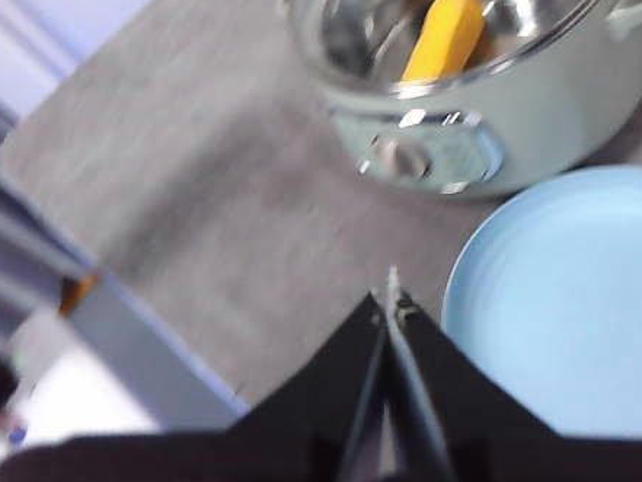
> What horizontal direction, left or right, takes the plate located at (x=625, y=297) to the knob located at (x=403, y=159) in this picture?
Left
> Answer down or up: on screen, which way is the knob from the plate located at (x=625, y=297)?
Up
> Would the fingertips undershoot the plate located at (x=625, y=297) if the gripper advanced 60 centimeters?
No
